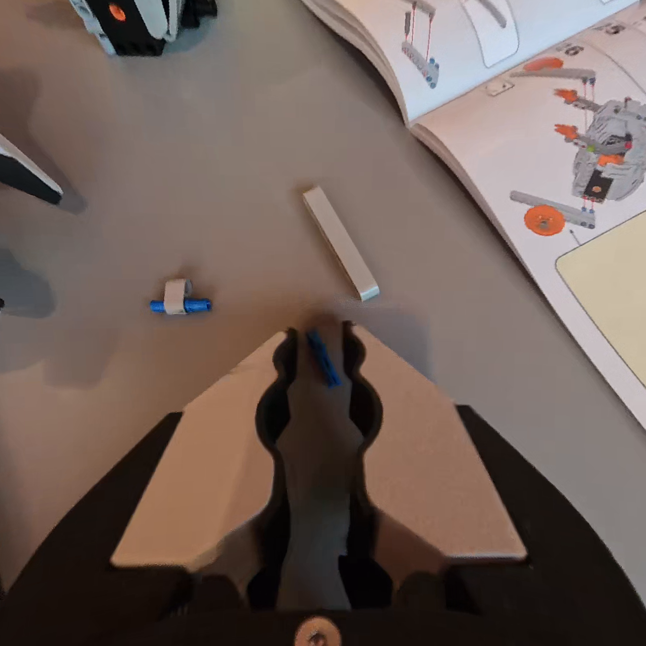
Prompt: closer one? pixel (292,238) / pixel (114,41)
Response: Pixel (292,238)

Prompt: Looking at this photo, is pixel (332,30) or pixel (279,597) farther from where the picture was taken?
Response: Pixel (332,30)

Prompt: how far away is pixel (184,243) from the camera in this shot
Response: 0.179 m

Prompt: Taking depth into account, what's the distance between pixel (184,243) and pixel (279,597)?
Response: 0.145 m

Prompt: In three-dimensional space, how far apart are pixel (292,238) and pixel (332,30)?
Response: 0.118 m

Prompt: I'd like to know which is nearer the camera: pixel (211,327) or pixel (105,135).
Response: Pixel (211,327)

Prompt: In the actual world, pixel (105,135) is how far from pixel (114,41)?
Response: 0.052 m

